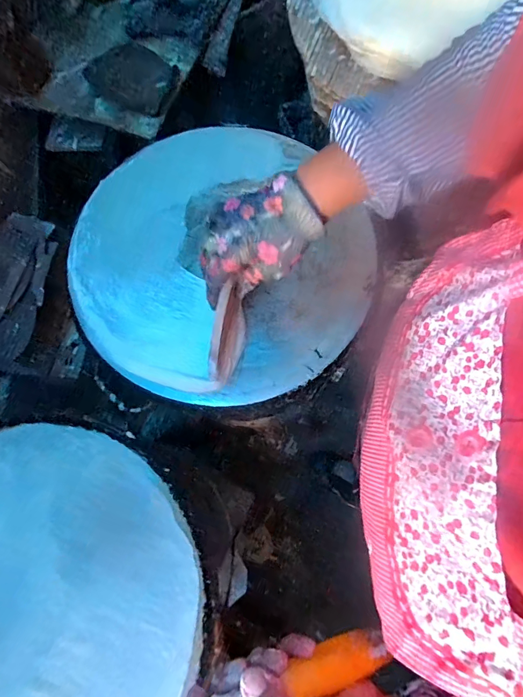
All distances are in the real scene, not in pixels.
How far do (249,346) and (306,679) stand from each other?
296 millimetres

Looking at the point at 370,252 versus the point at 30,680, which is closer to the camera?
the point at 30,680

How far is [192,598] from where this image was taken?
0.398m

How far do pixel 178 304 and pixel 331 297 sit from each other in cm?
17.9

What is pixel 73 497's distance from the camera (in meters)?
0.418

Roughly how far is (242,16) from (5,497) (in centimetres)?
79.3

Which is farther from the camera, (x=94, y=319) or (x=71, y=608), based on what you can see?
(x=94, y=319)

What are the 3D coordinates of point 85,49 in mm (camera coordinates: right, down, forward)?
(-279, -474, 642)

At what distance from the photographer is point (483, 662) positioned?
0.594 feet

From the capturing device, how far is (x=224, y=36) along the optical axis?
2.186 ft

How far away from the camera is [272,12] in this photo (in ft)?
2.218

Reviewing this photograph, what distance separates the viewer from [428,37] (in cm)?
51.5

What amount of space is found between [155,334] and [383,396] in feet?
0.947

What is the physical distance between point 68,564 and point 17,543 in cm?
5.8

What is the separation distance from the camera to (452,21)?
0.508 m

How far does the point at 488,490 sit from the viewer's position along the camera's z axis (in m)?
0.189

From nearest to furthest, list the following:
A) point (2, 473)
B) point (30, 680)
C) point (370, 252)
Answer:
point (30, 680) < point (2, 473) < point (370, 252)

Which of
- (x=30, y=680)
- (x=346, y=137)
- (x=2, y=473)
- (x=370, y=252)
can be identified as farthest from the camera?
(x=370, y=252)

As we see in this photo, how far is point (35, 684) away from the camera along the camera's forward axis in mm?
369

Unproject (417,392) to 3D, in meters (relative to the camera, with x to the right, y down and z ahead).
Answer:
(0.094, 0.027, 0.243)

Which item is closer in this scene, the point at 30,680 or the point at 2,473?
the point at 30,680

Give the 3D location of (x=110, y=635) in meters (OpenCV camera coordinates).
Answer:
(-0.141, 0.269, 0.379)

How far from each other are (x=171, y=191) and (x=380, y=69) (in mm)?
315
